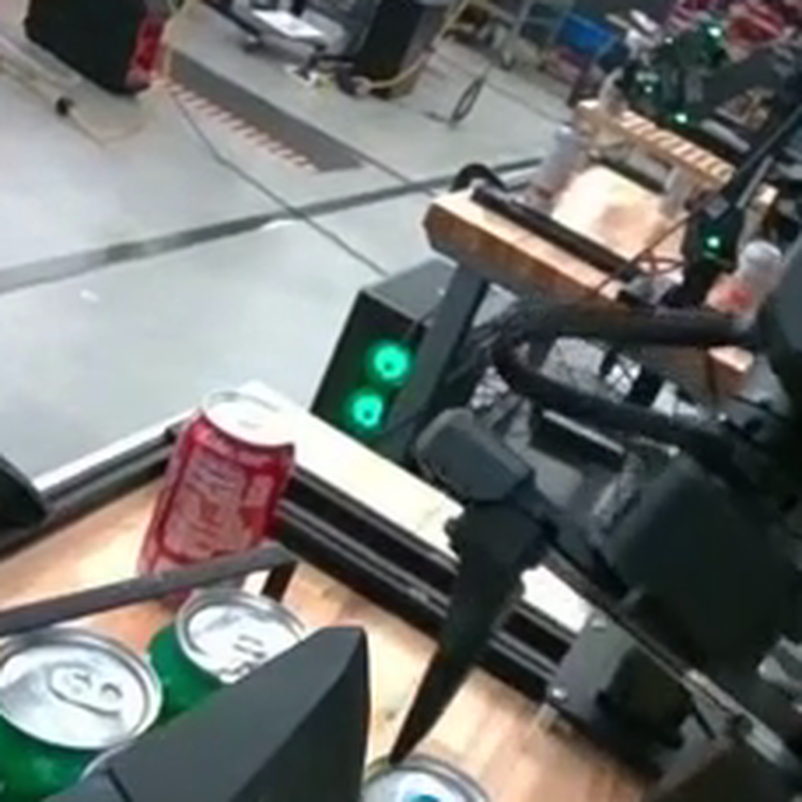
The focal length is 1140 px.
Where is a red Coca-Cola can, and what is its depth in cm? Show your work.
Position in the image: (229, 471)
Edge pixels: (167, 474), (273, 510)
Size in pixels = sqrt((273 - 167)**2 + (510 - 474)**2) = 112 px
True size ~ 6.4 cm
Depth = focal length * true size / size in pixels = 1140 * 6.4 / 112 = 65.1 cm
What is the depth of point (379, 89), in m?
5.65
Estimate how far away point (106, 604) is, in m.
0.38
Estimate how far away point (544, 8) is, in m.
5.43
